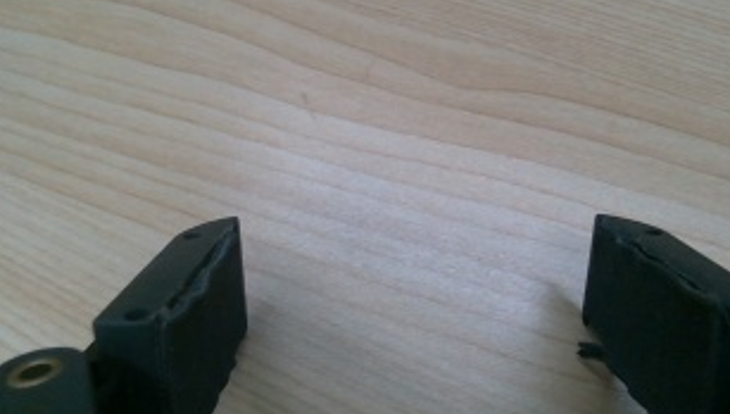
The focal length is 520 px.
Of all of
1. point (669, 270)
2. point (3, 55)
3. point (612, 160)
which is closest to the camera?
point (669, 270)

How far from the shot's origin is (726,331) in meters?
0.058

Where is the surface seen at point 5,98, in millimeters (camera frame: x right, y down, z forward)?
(-94, -28, 136)

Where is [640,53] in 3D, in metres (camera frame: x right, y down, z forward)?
(0.077, -0.043, 0.144)

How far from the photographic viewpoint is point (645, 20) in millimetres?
151

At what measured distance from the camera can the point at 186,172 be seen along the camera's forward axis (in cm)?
12.4

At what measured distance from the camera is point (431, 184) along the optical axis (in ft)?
0.397

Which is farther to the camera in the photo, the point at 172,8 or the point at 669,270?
the point at 172,8

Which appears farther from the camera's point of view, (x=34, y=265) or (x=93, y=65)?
(x=93, y=65)

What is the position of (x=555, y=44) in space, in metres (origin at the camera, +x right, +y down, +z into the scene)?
(0.054, -0.046, 0.146)

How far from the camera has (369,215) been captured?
0.383 feet

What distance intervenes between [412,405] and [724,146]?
3.97 inches

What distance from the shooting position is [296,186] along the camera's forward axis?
0.121 m

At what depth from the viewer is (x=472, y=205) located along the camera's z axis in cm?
11.8

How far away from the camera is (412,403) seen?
0.314ft

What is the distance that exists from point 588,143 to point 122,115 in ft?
0.387

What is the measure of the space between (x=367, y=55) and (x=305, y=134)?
0.032 metres

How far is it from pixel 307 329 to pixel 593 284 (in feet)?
0.177

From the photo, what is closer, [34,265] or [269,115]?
[34,265]

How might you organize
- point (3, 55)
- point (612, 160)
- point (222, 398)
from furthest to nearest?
point (3, 55) > point (612, 160) > point (222, 398)

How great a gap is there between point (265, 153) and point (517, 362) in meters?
0.074

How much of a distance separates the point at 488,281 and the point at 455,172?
0.028 metres

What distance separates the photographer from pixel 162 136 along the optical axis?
129mm
